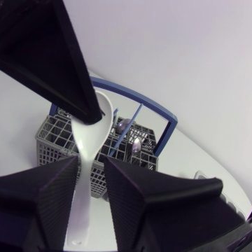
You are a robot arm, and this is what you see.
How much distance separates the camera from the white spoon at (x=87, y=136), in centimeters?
About 10.6 cm from the camera.
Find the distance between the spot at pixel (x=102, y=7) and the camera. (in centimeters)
I'd say 63.0 cm.
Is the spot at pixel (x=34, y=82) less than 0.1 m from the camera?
Yep.
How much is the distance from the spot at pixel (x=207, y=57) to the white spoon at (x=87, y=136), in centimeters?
Roughly 61.4 cm.
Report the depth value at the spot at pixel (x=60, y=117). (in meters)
Somewhere near 0.279 m.
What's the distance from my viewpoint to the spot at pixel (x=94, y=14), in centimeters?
It's about 66.8 cm away.
